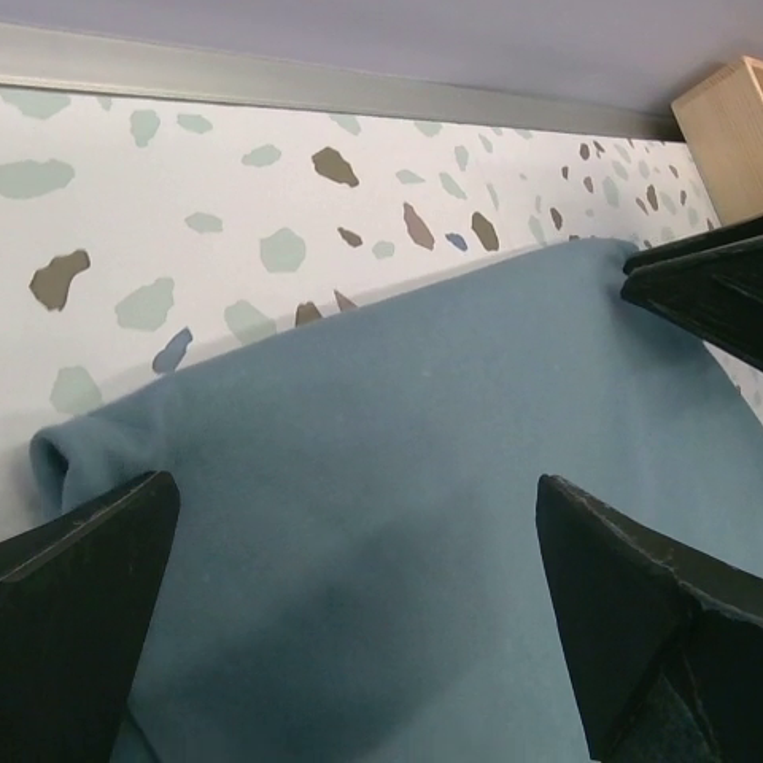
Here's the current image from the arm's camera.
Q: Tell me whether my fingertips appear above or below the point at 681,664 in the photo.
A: In the photo, the fingertips are above the point at 681,664.
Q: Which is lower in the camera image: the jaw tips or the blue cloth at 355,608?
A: The blue cloth at 355,608 is lower in the camera image.
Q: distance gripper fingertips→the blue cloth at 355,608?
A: The fingertips are 39 mm from the blue cloth at 355,608.
